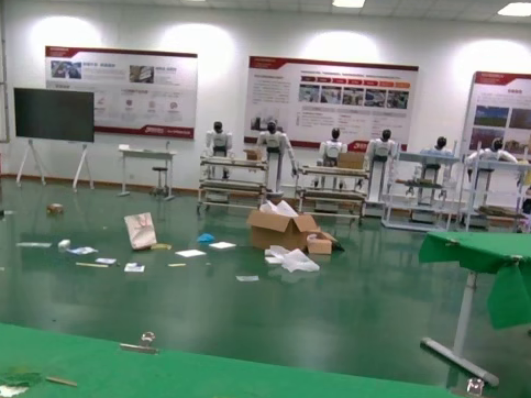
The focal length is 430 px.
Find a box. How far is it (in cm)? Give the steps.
Position in the image: (270, 230)
Edges: (251, 229), (307, 233)
Apparent size = sqrt((307 - 251)^2 + (233 - 229)^2) = 56 px
Real size: about 56.1 cm
Depth = focal length * real size / apparent size = 430 * 56.1 / 56 = 430.8 cm
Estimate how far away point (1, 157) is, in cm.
663.7
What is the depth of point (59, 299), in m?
2.843
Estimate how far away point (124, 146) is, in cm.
658.0
